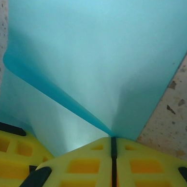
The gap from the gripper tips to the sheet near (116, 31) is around 5.6 cm.
